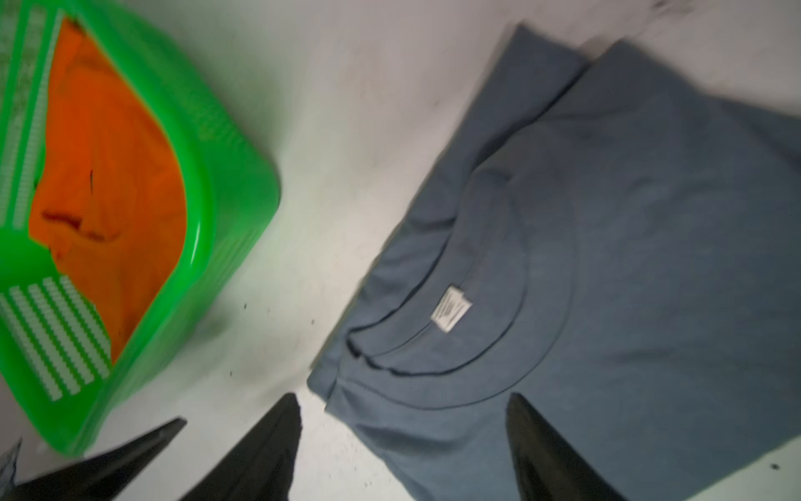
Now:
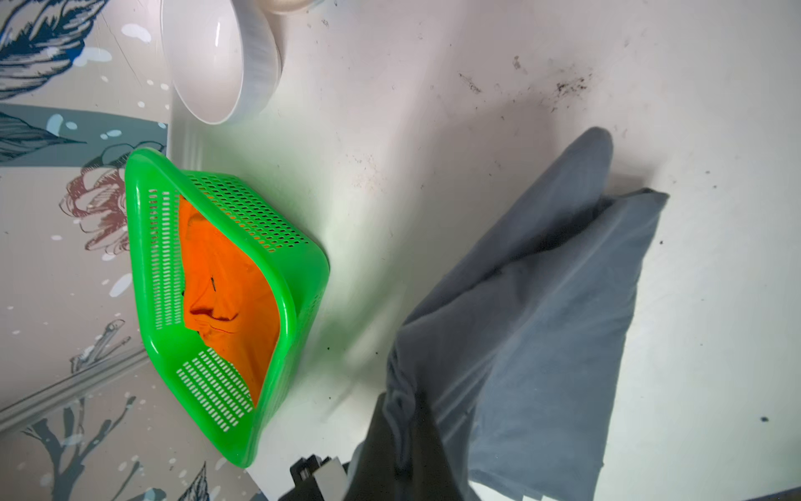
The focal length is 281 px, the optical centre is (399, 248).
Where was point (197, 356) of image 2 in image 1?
[38, 282]
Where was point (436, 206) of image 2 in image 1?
[448, 135]
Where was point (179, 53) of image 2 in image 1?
out of view
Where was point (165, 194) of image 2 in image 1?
[35, 12]
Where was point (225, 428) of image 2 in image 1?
[56, 397]
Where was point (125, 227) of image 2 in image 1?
out of view
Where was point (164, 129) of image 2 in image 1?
out of view
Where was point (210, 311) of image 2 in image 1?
[77, 221]
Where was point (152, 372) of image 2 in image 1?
out of view
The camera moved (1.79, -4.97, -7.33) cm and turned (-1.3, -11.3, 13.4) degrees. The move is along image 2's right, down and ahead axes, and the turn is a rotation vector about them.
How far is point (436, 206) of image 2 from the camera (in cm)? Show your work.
Same point in image 1: (448, 135)
Lens distortion: small
Corrected for the turn = (448, 135) rotated by (1.3, 11.3, -13.4) degrees = (477, 107)
Shift in y = 107 - 206 = -99 px
Pixels from centre = 107 - 248 = -141 px
Depth = (focal length * move down - pixels from centre * move ahead) / shift = (281 * (-4.97) - (-141) * (-7.33)) / (-99) = (-1396.57 - 1033.53) / (-99) = -2430.1 / (-99) = 24.5 cm
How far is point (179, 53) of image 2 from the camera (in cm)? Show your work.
Same point in image 1: out of view, so can't triangulate
Estimated depth ≈ 27.5 cm
